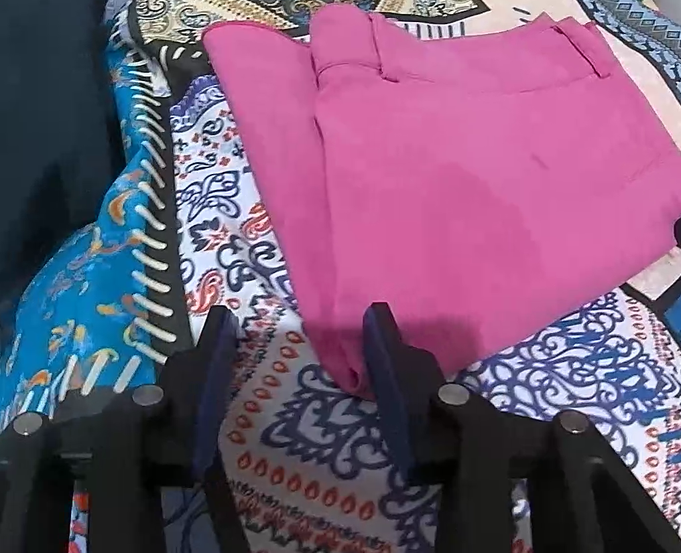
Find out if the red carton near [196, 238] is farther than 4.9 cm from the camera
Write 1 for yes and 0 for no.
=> I can't find the red carton in this picture.
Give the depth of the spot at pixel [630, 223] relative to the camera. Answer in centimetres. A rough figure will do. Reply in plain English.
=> The spot at pixel [630, 223] is at a depth of 15 cm.
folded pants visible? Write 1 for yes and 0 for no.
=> 1
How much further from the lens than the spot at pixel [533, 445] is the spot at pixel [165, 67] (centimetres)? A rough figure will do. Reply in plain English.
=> Along the optical axis, the spot at pixel [165, 67] is offset behind the spot at pixel [533, 445] by 10 cm.
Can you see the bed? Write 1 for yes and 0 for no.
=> 1
